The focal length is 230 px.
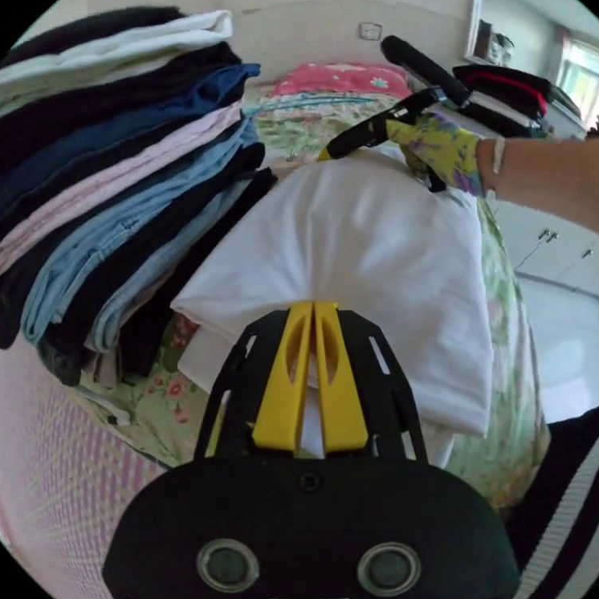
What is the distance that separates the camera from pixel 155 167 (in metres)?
0.23

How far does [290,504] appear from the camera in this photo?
0.131ft

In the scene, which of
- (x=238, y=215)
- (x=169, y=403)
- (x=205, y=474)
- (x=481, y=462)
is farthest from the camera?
(x=238, y=215)

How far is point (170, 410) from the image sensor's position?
278mm

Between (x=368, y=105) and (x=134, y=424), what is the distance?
1.26 meters

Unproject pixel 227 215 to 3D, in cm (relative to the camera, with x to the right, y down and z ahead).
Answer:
(-14.5, -16.6, 42.6)

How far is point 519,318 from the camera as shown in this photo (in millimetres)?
276

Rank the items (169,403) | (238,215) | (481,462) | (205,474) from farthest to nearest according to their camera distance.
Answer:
(238,215) → (169,403) → (481,462) → (205,474)

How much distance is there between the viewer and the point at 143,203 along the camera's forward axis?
246 mm

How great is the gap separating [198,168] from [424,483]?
40.7cm

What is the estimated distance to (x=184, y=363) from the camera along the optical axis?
251mm

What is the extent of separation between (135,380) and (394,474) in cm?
41.3

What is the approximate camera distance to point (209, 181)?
1.078ft

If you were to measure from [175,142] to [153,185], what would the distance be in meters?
0.07

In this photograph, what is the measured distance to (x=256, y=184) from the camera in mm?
460

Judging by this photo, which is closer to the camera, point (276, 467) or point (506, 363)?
point (276, 467)

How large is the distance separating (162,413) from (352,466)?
0.34 metres

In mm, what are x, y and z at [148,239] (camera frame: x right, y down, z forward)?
(-206, -82, 268)

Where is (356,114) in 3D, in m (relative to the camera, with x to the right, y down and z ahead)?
(0.195, -0.704, 0.675)

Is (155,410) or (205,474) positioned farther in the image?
(155,410)

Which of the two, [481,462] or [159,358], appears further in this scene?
[159,358]

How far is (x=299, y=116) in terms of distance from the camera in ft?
2.27

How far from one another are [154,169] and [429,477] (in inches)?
14.20
